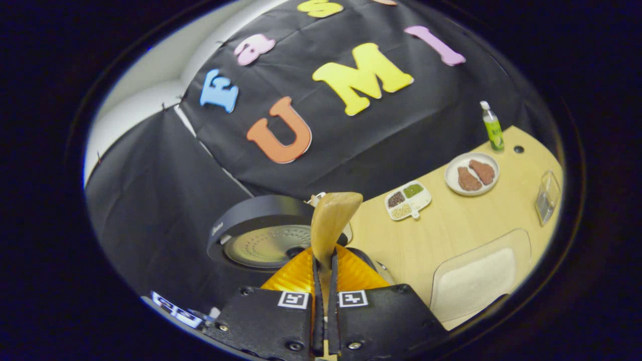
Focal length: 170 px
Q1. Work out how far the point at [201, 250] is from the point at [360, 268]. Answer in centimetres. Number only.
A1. 111.7

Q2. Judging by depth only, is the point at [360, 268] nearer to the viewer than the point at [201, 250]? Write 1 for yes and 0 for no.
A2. 1

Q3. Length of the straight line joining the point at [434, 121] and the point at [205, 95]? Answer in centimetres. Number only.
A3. 113.9

